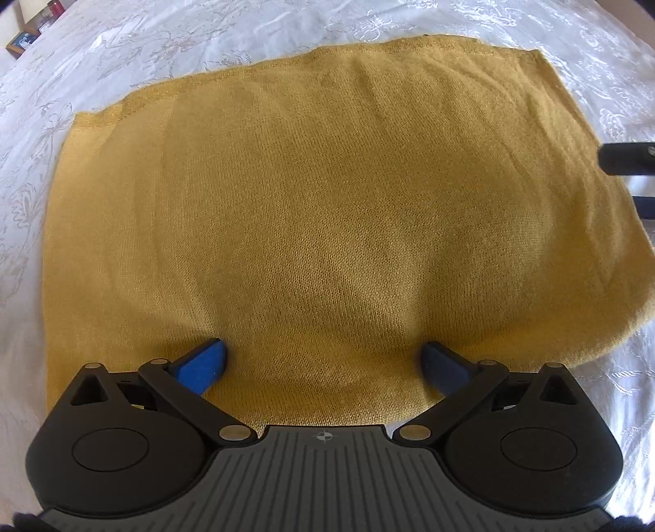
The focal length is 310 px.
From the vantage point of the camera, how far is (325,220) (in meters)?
0.136

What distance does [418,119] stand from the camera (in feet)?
0.499

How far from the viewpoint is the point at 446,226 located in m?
0.130

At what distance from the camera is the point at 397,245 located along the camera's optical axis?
0.129 meters

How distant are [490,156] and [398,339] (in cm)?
11.2

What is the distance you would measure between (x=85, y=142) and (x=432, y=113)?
260 mm

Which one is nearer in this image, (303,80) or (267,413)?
(267,413)

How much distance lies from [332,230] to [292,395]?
7.4cm

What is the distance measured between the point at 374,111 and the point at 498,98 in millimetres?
94

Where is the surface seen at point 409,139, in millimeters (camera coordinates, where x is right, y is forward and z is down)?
(45, 148, -72)

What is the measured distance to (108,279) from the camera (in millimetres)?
134

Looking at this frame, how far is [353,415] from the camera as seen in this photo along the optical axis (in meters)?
0.117

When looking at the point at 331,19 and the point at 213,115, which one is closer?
the point at 213,115

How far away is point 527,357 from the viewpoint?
111mm

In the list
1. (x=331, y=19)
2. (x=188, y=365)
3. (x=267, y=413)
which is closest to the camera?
(x=188, y=365)

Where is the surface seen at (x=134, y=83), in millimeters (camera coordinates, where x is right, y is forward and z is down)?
(-171, 193, -170)

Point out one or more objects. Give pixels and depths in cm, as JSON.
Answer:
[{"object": "mustard-yellow knit garment", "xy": [328, 205], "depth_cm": 13.9}]

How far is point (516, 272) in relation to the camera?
121 millimetres
